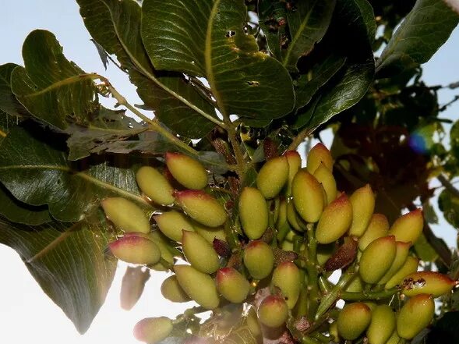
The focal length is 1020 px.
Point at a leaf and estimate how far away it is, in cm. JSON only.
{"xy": [57, 176], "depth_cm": 42.5}
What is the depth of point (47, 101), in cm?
39.9
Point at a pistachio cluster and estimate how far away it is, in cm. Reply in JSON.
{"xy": [282, 256], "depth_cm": 40.8}
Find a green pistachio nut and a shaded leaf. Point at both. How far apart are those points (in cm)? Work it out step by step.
Green pistachio nut: pixel (427, 284), depth ≈ 41.4 cm
Shaded leaf: pixel (58, 257), depth ≈ 44.8 cm
Difference in the image plane ≈ 15.7 cm
Depth difference = 44.8 - 41.4 = 3.4 cm
Straight-line distance = sqrt(difference in the image plane^2 + depth difference^2) = sqrt(15.7^2 + 3.4^2) = 16.1 cm
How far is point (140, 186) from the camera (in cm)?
42.0
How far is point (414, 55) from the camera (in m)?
0.43
